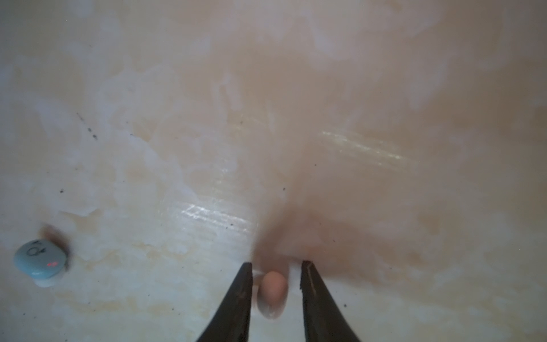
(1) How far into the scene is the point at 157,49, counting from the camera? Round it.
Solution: 0.08m
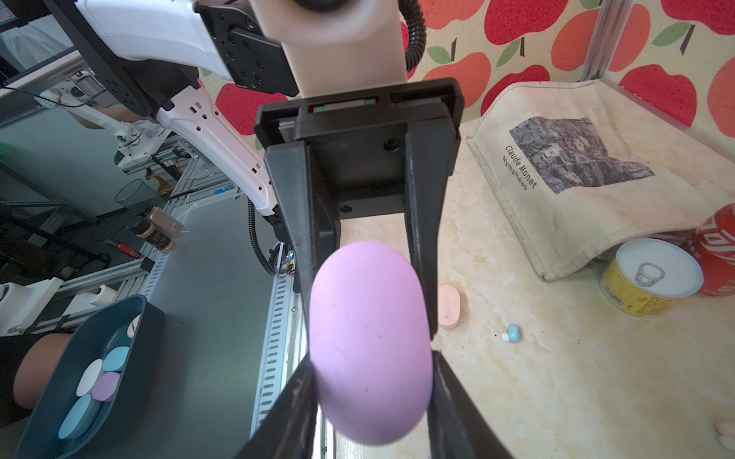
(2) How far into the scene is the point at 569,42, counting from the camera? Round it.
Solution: 0.64m
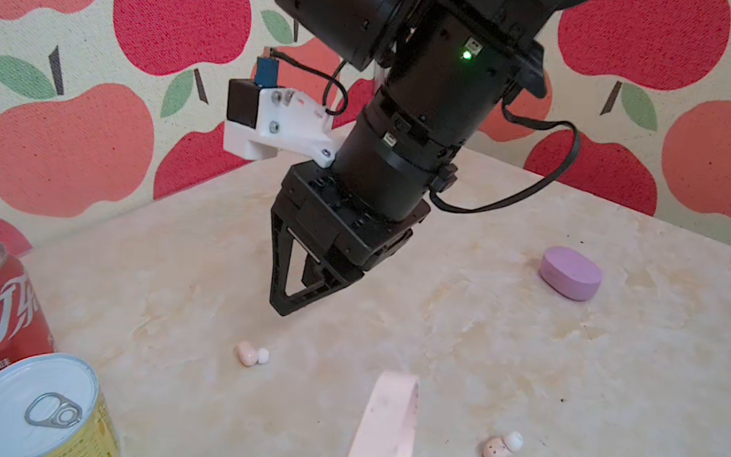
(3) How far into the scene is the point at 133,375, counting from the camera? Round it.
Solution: 0.37m
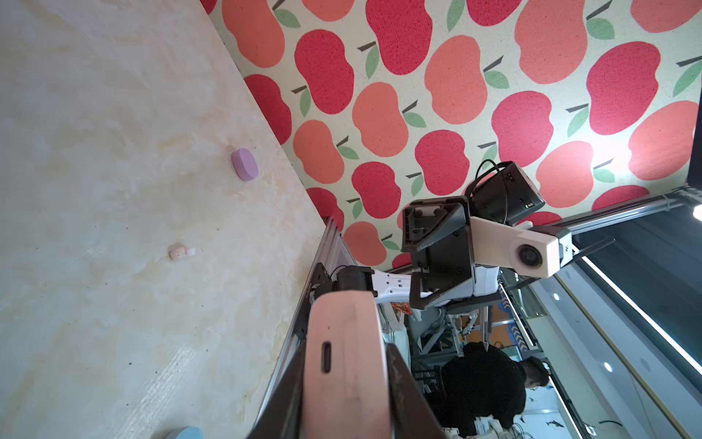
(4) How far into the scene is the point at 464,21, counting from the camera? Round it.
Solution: 0.56m
